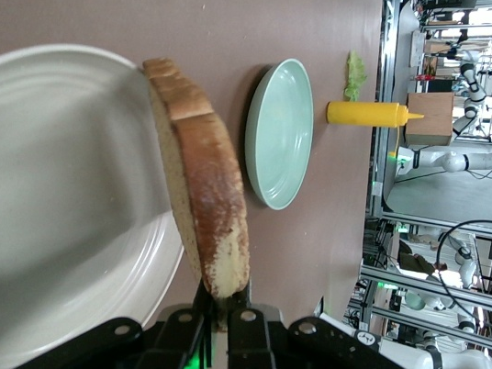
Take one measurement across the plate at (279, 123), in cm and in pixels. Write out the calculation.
Physical span ≈ 19.4 cm
Opposite edges: (272, 207), (285, 61)
Span in pixels = √((285 − 272)² + (207 − 61)²) = 147 px
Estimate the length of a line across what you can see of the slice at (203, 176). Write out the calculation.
Physical span ≈ 9.4 cm
Opposite edges: (184, 76), (226, 296)
Span in pixels = √((226 − 184)² + (296 − 76)²) = 224 px
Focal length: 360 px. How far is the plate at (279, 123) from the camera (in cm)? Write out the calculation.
Distance from the camera = focal length × physical span / span in pixels = 360 × 19.4 / 147 = 47.5 cm
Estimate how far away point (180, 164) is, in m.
0.119
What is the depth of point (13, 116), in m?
0.182
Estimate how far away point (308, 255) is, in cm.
74.2
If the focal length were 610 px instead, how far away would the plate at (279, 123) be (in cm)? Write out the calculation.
Distance from the camera = focal length × physical span / span in pixels = 610 × 19.4 / 147 = 80.5 cm
